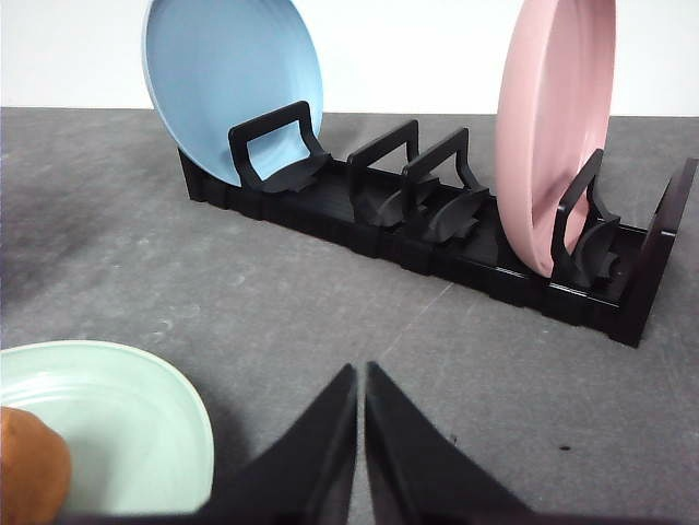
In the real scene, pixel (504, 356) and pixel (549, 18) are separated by 0.182 m, point to point.
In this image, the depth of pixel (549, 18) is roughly 0.237 m.
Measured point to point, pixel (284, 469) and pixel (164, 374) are 0.204 m apart.
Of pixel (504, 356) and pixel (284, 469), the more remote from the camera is pixel (504, 356).
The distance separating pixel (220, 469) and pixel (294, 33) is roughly 0.421 m.
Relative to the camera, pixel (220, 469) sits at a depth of 0.237 m.
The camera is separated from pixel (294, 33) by 0.500 m.
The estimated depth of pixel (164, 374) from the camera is 0.258 m.
